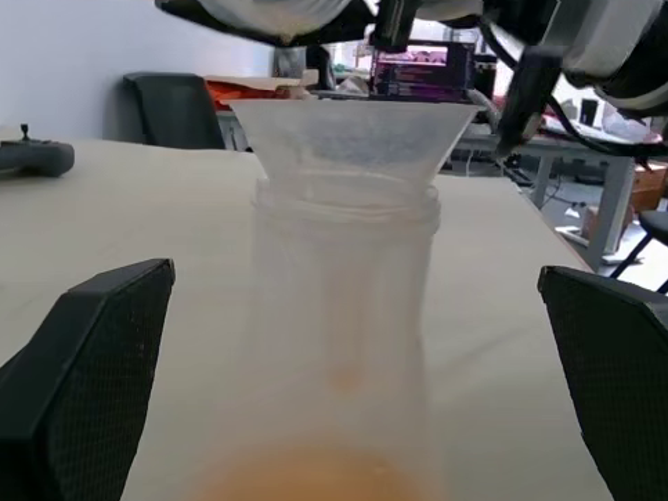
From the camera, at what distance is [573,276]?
9.4 centimetres

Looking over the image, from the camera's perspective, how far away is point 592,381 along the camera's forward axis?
84mm

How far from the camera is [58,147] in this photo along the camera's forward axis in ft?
2.147

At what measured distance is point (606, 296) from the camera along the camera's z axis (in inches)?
3.22

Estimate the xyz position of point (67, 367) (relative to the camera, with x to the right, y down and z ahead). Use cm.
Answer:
(-3.0, 1.3, 6.0)

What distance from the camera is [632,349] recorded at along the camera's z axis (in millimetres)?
75

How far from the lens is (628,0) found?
137mm

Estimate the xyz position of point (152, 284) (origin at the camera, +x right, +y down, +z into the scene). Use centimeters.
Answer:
(-3.0, 0.6, 9.0)

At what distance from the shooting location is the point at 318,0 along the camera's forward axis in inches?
6.29

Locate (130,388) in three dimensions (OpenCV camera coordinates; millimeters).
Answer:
(-29, 20, 77)

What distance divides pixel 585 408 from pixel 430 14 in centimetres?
13.9

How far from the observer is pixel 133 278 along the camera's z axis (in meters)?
0.082

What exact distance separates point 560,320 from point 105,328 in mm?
75

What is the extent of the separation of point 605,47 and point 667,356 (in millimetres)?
104

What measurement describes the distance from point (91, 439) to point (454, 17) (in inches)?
6.74

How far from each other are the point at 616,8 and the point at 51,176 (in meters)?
0.661

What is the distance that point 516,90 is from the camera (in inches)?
6.50
